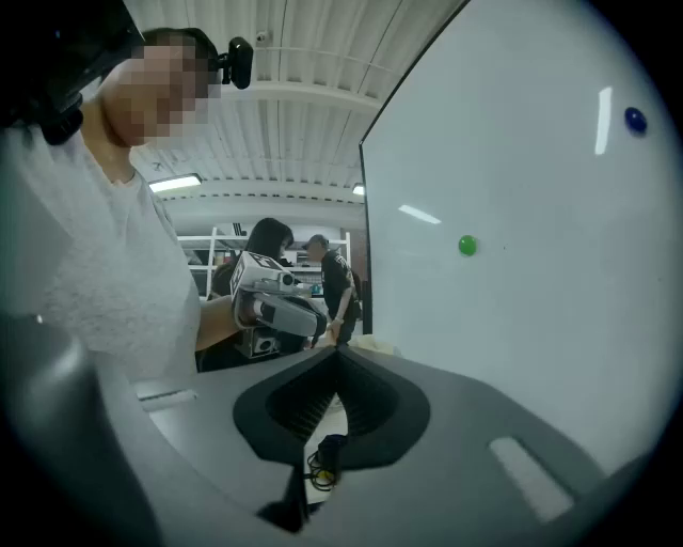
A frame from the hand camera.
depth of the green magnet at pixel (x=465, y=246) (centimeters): 22.3
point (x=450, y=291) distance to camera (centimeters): 24.9
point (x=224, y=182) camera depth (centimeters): 178.8
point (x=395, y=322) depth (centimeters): 39.0
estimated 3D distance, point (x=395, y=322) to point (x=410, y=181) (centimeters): 35.3
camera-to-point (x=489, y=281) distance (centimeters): 18.5
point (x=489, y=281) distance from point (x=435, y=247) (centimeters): 12.0
